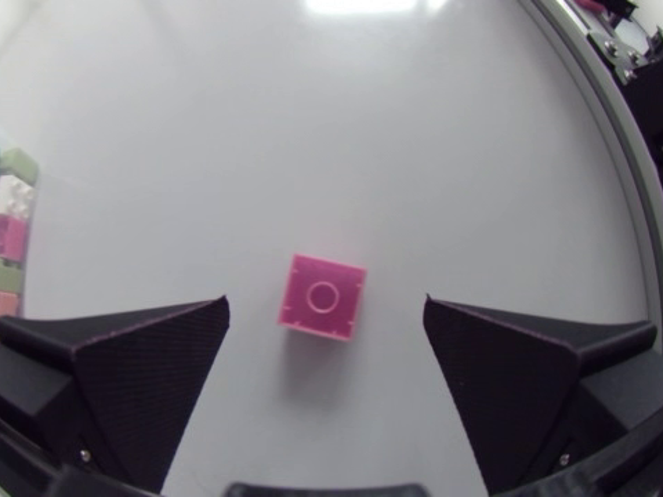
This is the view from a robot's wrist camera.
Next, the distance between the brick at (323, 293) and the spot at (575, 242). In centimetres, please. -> 15.5 centimetres
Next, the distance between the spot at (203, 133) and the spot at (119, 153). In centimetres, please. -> 6.8 centimetres
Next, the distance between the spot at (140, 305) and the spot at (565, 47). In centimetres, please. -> 36.4 centimetres
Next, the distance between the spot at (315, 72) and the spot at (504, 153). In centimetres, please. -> 12.9 centimetres
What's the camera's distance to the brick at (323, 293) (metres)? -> 0.132 metres
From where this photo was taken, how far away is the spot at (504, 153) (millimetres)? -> 162 millimetres
